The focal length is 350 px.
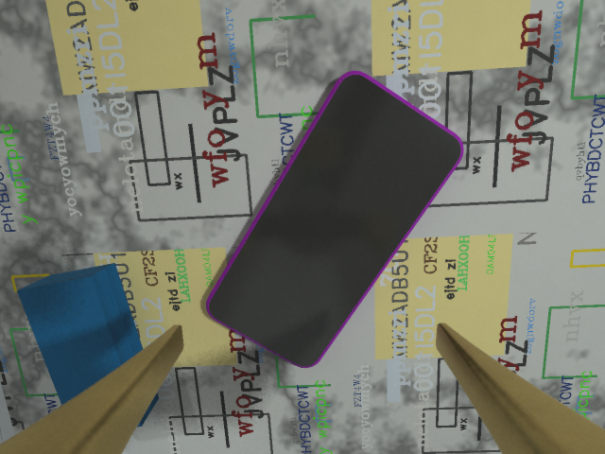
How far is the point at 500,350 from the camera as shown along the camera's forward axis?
7.60 inches

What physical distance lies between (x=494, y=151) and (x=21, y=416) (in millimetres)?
307

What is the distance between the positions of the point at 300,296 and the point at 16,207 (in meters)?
0.156

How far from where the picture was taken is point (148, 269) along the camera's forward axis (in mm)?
187

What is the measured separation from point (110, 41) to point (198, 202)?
0.085 m

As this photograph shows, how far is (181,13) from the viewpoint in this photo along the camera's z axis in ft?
0.526

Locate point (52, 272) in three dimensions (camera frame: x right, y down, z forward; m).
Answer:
(-0.136, 0.025, 0.189)

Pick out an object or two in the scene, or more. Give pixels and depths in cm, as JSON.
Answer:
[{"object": "block", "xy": [81, 327], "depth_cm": 17.2}, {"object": "phone", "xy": [334, 219], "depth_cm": 17.1}]

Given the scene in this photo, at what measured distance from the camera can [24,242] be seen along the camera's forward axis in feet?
0.609

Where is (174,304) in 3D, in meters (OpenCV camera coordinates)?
(-0.071, 0.043, 0.191)

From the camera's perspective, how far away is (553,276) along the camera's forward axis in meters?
0.183

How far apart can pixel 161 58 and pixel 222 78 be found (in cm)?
3.0

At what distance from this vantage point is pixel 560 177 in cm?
17.3

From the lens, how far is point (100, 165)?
6.93 inches

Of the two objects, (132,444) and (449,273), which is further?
(132,444)

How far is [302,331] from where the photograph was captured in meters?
0.184

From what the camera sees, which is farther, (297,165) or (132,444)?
(132,444)

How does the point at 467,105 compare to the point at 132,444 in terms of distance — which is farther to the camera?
the point at 132,444
